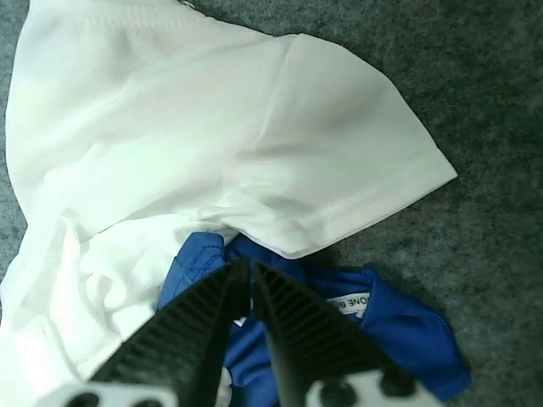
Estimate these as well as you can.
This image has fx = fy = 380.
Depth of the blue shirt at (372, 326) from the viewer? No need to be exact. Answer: About 0.20 m from the camera.
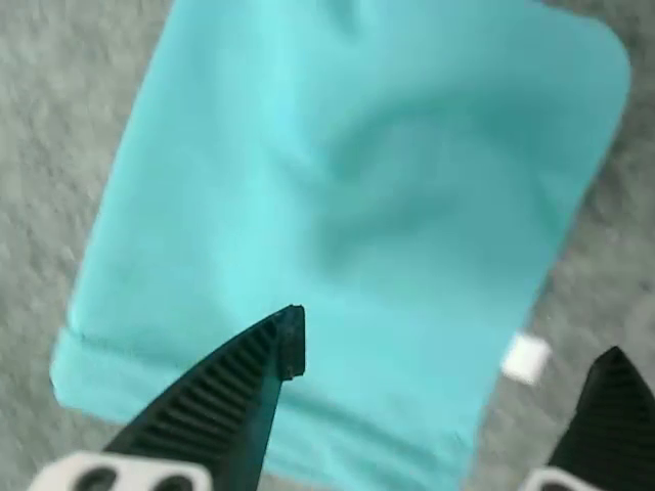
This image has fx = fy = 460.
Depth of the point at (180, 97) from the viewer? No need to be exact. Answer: About 0.16 m from the camera.
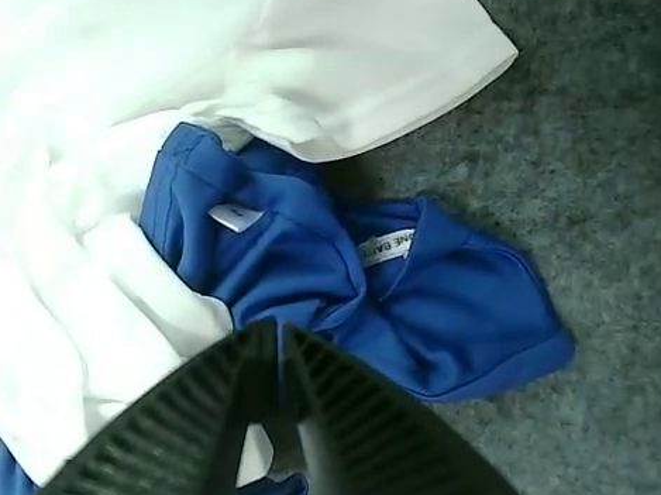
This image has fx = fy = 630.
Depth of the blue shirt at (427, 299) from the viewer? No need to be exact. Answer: About 0.25 m from the camera.
